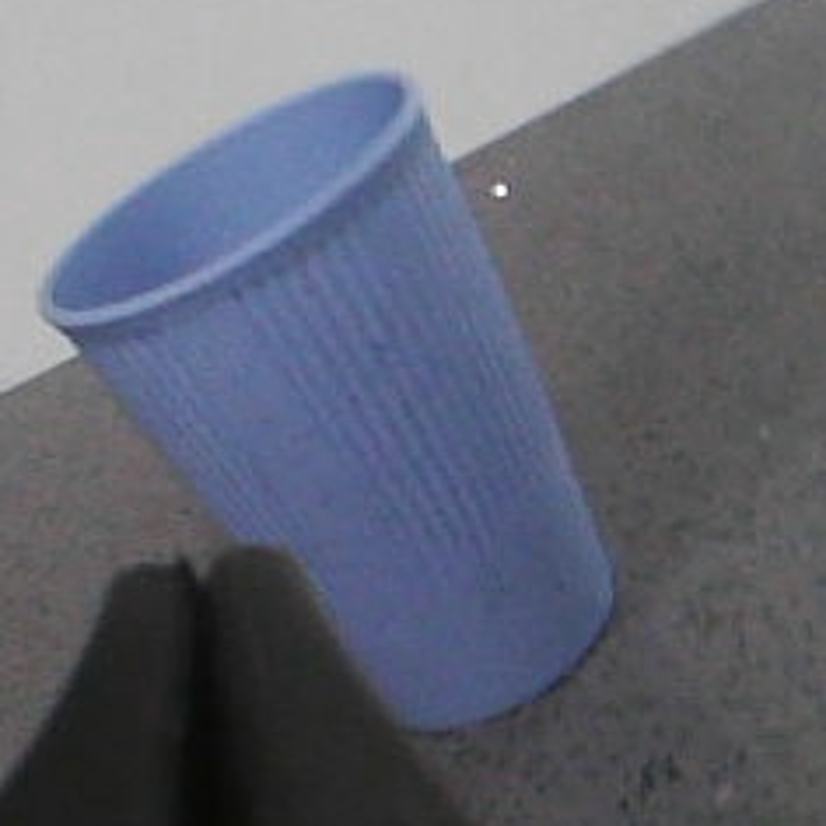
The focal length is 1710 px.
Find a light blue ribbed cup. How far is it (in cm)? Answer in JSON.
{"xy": [292, 309], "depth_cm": 28.8}
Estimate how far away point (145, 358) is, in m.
0.297
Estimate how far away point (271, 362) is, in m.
0.291
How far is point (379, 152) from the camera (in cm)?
28.7
